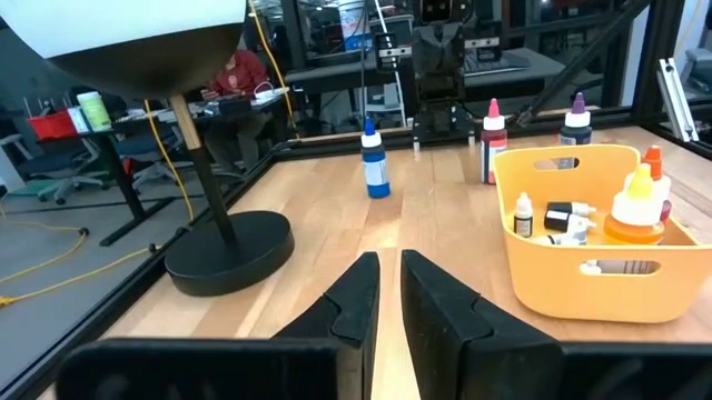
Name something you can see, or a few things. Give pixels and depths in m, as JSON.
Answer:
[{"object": "person", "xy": [237, 76], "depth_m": 2.057}]

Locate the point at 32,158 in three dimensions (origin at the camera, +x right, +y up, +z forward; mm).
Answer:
(-2766, 383, 3019)

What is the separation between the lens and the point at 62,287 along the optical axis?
1.874 meters

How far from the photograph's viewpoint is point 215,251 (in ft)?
1.373

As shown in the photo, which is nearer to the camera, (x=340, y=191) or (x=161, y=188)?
(x=340, y=191)

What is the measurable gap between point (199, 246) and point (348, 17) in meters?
1.084

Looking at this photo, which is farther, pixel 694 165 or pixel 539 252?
pixel 694 165

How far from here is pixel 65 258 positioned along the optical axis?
7.088 ft

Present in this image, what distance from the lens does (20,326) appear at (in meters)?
1.625

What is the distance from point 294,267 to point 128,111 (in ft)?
7.016

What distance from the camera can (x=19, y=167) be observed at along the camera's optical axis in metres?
2.810

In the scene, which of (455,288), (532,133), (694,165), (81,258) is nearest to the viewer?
(455,288)

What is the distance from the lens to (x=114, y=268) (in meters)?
1.981

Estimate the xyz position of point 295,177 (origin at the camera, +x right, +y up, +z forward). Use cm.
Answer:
(-12.3, 5.0, 69.3)

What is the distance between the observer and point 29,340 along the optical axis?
1.517 meters

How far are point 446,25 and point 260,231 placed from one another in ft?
1.282

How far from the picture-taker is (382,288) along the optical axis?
0.359 m

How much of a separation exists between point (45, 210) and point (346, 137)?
3.448 metres
